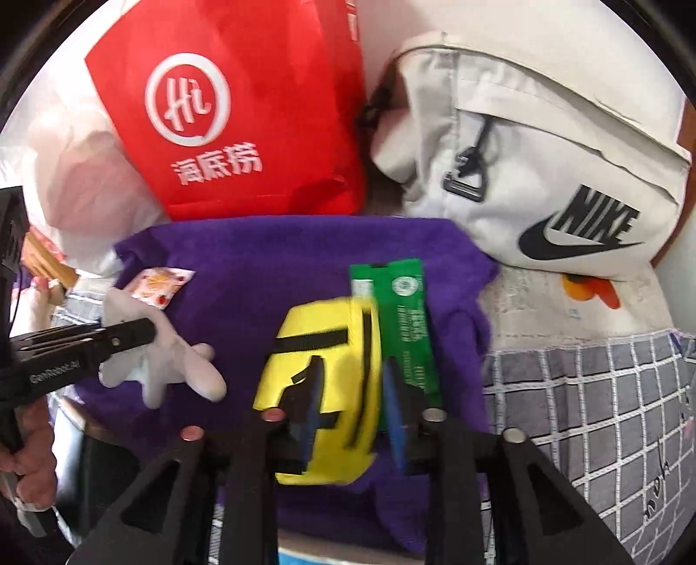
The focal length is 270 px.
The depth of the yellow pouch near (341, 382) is 0.13m.
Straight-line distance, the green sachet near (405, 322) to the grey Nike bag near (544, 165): 0.15m.
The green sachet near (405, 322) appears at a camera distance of 0.18m.
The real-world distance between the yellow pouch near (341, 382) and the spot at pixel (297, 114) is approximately 0.17m.
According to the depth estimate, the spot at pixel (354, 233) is 0.21m from the camera.
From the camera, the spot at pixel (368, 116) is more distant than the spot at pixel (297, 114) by 0.06m.
